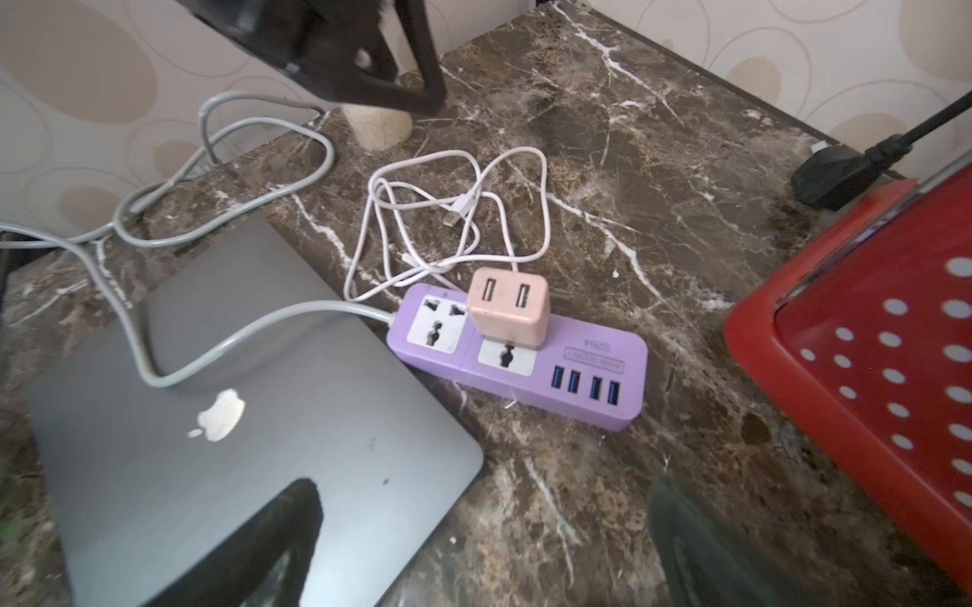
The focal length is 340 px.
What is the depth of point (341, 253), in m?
0.303
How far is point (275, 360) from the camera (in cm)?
24.6
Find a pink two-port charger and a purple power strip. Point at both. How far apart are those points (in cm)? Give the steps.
Pink two-port charger: pixel (507, 308), depth ~ 17.2 cm
Purple power strip: pixel (525, 362), depth ~ 20.4 cm
Gap across the image ~ 3.4 cm
Depth gap = 20.4 - 17.2 = 3.2 cm
Total distance = sqrt(gap across the image**2 + depth gap**2) = sqrt(3.4**2 + 3.2**2) = 4.7 cm
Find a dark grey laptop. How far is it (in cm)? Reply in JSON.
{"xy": [237, 420], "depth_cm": 22.8}
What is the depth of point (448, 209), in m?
0.305
